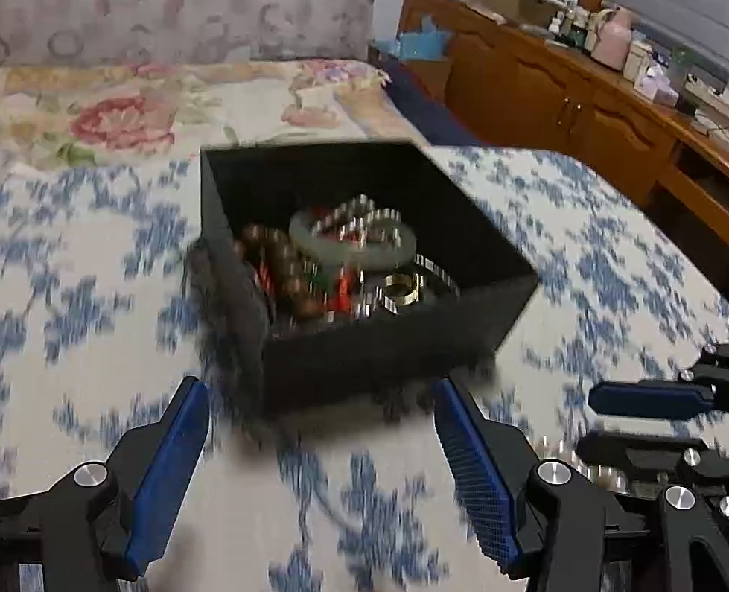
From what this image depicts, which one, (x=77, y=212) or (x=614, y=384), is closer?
(x=614, y=384)

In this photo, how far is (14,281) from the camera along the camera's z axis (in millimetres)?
196

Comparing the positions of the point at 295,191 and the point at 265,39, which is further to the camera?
the point at 265,39

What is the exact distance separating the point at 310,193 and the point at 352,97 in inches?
40.61

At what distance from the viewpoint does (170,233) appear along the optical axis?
25.0cm

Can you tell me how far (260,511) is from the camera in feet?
0.51

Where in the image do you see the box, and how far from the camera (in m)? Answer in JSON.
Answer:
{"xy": [402, 287], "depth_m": 0.245}

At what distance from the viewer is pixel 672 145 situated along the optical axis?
106.9 cm

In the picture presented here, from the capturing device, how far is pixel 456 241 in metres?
0.25

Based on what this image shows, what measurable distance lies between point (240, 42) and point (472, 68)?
1.03m

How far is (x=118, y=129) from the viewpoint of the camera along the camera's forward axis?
0.86 metres

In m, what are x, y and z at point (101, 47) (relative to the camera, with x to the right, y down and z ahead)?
(-1.094, -1.045, 1.488)

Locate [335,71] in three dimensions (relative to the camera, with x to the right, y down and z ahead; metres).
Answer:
(-0.079, -0.687, 1.284)

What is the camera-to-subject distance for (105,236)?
0.24 meters

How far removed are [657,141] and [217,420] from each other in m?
1.42

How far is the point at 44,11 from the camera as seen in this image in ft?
4.07

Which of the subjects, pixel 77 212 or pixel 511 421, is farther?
pixel 77 212

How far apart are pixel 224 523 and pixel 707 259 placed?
57.92 inches
